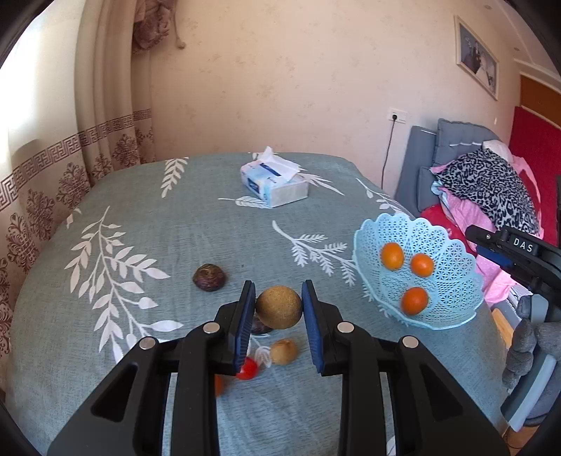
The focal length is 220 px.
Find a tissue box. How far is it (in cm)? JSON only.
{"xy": [259, 178], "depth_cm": 41.3}
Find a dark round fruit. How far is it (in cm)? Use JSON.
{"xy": [209, 277], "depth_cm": 24.8}
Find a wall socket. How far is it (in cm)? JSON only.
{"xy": [402, 116], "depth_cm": 118.5}
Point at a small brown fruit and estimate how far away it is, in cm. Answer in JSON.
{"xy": [279, 304], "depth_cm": 11.5}
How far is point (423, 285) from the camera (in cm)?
26.5
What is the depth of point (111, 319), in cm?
19.4
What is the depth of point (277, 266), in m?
0.296
